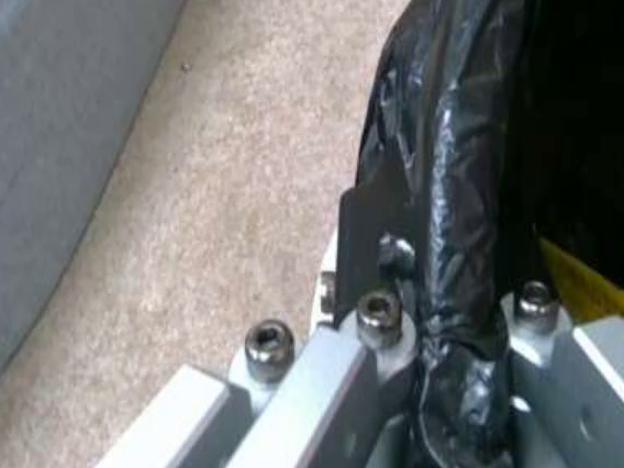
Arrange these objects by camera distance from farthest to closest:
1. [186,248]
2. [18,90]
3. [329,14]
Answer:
[329,14] → [186,248] → [18,90]

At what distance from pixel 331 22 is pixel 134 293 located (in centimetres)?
29.9

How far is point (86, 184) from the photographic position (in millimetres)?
547

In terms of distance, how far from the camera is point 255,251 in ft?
1.621

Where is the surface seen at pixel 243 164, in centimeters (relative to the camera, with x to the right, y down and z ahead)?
(-6.7, -5.3, 54.2)

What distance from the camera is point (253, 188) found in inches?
20.73

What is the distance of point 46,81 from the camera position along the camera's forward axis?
1.571 ft

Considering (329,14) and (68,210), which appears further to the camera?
(329,14)

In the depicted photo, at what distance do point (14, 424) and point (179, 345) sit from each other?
0.486 feet

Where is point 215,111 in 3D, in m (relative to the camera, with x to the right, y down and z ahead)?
(-0.102, -0.100, 0.585)

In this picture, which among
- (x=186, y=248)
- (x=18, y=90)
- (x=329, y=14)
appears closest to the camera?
(x=18, y=90)

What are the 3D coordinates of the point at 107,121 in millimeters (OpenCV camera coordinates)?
(-209, -88, 562)

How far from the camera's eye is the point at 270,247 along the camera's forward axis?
490mm

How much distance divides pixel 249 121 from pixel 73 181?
0.576ft

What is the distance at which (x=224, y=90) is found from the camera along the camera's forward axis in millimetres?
596

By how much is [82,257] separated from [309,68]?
10.57 inches

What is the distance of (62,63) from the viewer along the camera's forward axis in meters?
0.491

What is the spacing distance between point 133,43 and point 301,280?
0.944 ft

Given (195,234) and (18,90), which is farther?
(195,234)

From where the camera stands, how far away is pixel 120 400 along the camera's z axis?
1.525 feet

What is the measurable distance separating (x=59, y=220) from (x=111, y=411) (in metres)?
0.152

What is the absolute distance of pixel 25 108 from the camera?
0.464m
